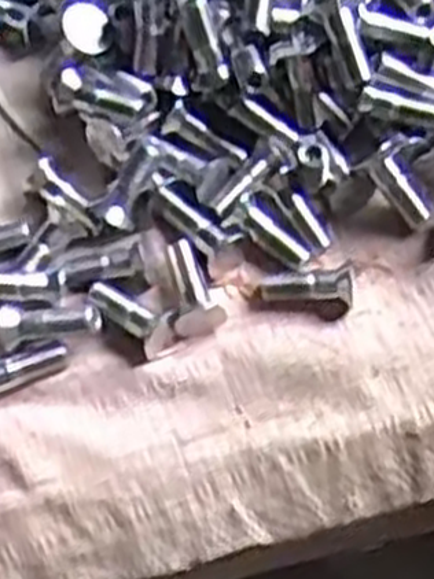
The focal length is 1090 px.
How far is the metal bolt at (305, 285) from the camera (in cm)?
41.1
